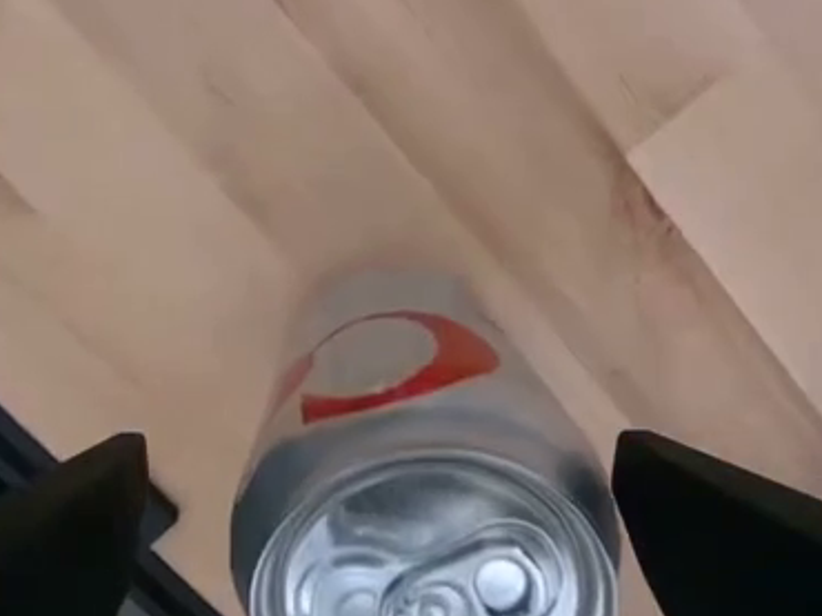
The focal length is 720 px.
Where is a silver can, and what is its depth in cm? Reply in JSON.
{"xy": [427, 525], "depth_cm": 9.6}
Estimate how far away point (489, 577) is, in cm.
9.6
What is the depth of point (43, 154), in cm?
21.2
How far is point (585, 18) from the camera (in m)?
0.189
